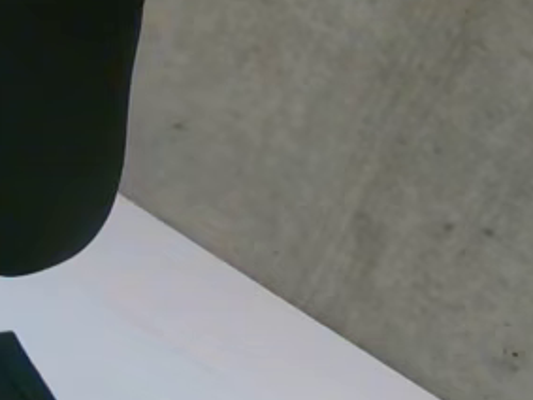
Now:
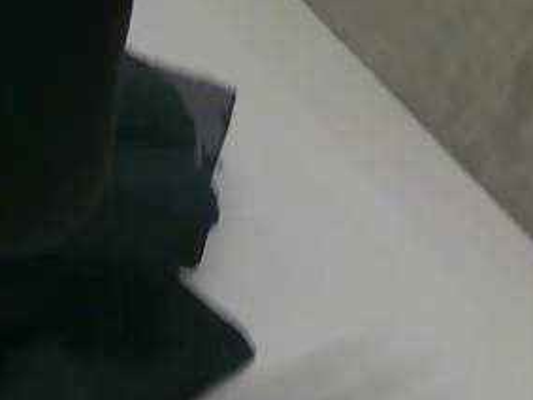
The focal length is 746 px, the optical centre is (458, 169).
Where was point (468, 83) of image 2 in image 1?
[311, 244]
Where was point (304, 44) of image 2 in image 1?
[134, 250]
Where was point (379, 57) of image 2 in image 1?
[216, 237]
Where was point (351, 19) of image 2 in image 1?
[178, 205]
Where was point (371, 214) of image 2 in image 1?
out of view
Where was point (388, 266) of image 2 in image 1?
out of view
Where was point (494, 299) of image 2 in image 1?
out of view
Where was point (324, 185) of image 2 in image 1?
out of view
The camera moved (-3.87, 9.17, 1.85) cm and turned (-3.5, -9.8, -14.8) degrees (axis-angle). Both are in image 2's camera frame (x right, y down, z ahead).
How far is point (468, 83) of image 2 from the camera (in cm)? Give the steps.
Same point in image 1: (311, 244)
Lens distortion: small
With the camera's turn undone = (311, 244) rotated by (3.5, 9.8, 14.8) degrees = (431, 175)
Parallax in y = 175 − 83 = 92 px
Pixels from centre = 175 − 169 = 6 px
Depth = (focal length × move down − pixels from centre × move ahead) ÷ parallax = (746 × 9.17 − 6 × 1.85) ÷ 92 = (6840.82 − 11.1) ÷ 92 = 6829.72 ÷ 92 = 74.2 cm
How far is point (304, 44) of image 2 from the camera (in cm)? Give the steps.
Same point in image 1: (134, 250)
Lens distortion: small
With the camera's turn undone = (134, 250) rotated by (3.5, 9.8, 14.8) degrees = (272, 137)
Parallax in y = 137 − 44 = 93 px
Pixels from centre = 137 − 169 = -32 px
Depth = (focal length × move down − pixels from centre × move ahead) ÷ parallax = (746 × 9.17 − (-32) × 1.85) ÷ 93 = (6840.82 − (-59.2)) ÷ 93 = 6900.02 ÷ 93 = 74.2 cm
